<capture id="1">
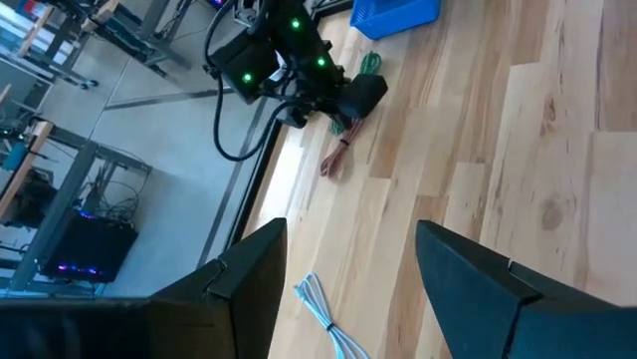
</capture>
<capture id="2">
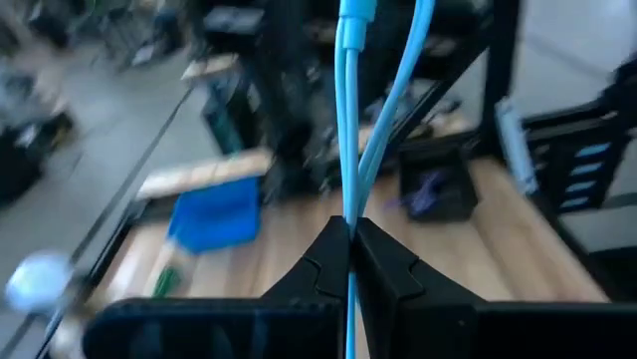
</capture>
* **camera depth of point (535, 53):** 2.9 meters
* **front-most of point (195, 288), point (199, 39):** point (199, 39)
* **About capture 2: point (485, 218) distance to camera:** 0.5 meters
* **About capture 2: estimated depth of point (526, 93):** 2.4 meters
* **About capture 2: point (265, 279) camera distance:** 0.5 meters
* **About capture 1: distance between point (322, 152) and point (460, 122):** 0.2 meters
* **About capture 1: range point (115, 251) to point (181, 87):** 1.8 meters
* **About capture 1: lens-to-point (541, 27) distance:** 0.4 meters
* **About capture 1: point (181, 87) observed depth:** 3.5 meters
